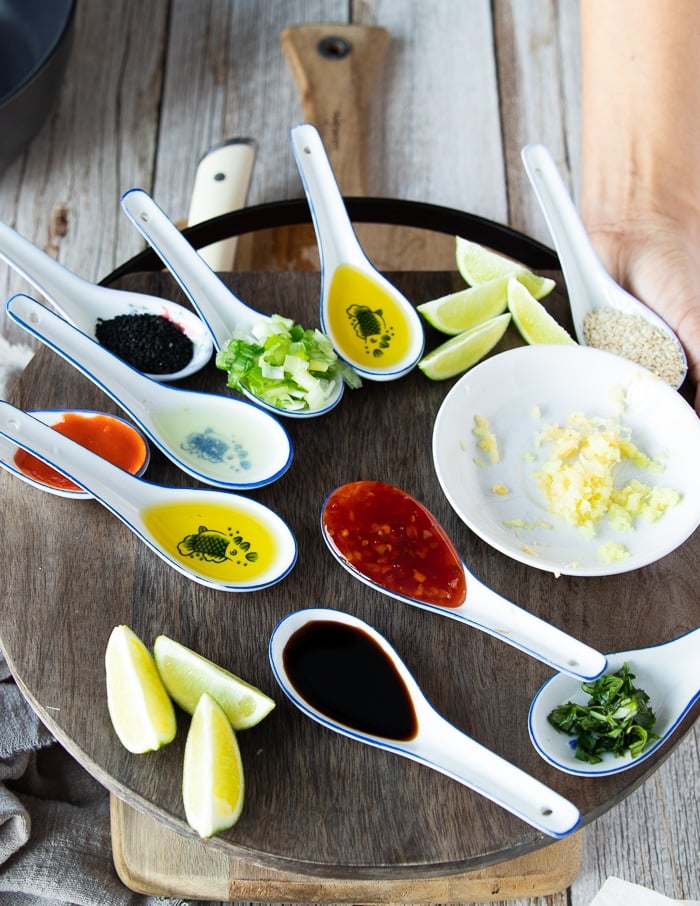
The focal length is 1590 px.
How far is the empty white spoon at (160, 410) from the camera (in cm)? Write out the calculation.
Edge pixels: (7, 313), (293, 452)
Actual size parallel to the image plane ≈ 13.3 cm
Size in pixels = √((293 − 7)² + (452 − 313)²) = 318 px
Distance = focal length × actual size ÷ size in pixels = 1590 × 13.3 ÷ 318 = 66.5 cm
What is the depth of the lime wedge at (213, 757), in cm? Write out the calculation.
Edge pixels: (208, 694), (207, 838)
Actual size parallel to the image plane ≈ 5.3 cm
Size in pixels = √((208 − 207)² + (838 − 694)²) = 144 px
Distance = focal length × actual size ÷ size in pixels = 1590 × 5.3 ÷ 144 = 58.5 cm
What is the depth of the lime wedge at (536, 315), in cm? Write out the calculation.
Edge pixels: (510, 278), (571, 345)
Actual size parallel to the image plane ≈ 3.9 cm
Size in pixels = √((571 − 510)² + (345 − 278)²) = 91 px
Distance = focal length × actual size ÷ size in pixels = 1590 × 3.9 ÷ 91 = 68.1 cm
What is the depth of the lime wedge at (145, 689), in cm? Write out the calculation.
Edge pixels: (113, 629), (160, 748)
Actual size parallel to the image plane ≈ 4.8 cm
Size in pixels = √((160 − 113)² + (748 − 629)²) = 128 px
Distance = focal length × actual size ÷ size in pixels = 1590 × 4.8 ÷ 128 = 59.6 cm
